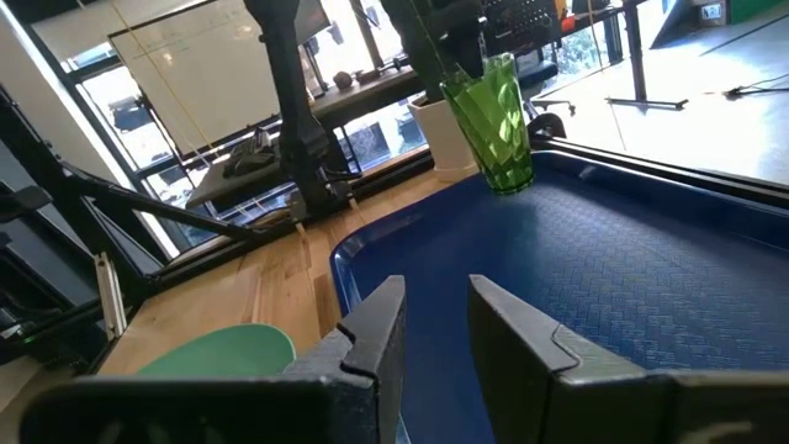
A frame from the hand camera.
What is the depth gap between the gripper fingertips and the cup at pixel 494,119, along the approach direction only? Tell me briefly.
About 41.0 centimetres, forward only.
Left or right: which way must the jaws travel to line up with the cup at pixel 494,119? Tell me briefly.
The cup at pixel 494,119? right.
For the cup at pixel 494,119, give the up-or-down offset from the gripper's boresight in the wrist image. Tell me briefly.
Just 0.3 centimetres up.
